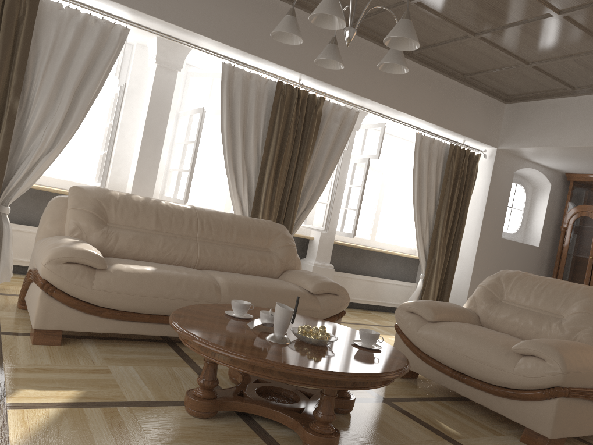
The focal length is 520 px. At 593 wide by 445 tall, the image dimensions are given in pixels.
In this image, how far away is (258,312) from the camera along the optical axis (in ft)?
9.48

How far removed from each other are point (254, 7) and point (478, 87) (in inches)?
113

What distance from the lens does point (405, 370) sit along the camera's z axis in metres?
2.27

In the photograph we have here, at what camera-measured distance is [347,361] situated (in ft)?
7.15

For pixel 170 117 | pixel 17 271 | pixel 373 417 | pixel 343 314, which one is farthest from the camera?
pixel 170 117

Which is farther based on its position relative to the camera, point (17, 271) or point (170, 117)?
point (170, 117)

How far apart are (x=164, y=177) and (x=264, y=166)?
3.72 feet

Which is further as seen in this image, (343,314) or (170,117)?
(170,117)

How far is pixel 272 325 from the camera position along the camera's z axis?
8.07ft

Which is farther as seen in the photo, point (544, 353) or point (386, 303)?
point (386, 303)

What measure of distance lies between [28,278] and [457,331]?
2.69m

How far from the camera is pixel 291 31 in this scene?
247 cm

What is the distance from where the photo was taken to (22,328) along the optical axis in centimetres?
302

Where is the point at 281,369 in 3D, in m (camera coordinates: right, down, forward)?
(-0.05, 0.55, 1.94)

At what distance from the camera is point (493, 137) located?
6.26 m

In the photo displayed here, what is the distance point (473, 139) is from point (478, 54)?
4.08ft

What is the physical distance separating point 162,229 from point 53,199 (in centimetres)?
77

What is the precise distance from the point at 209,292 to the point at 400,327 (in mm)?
1379

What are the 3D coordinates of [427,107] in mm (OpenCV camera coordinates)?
(1437, -1265, 5662)

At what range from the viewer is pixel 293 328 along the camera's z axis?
2.46 metres

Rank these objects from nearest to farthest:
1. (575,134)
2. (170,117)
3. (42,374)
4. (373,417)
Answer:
(42,374) → (373,417) → (170,117) → (575,134)

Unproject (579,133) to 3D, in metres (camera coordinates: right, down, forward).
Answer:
(2.99, -0.94, 5.46)

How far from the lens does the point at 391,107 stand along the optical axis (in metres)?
5.40
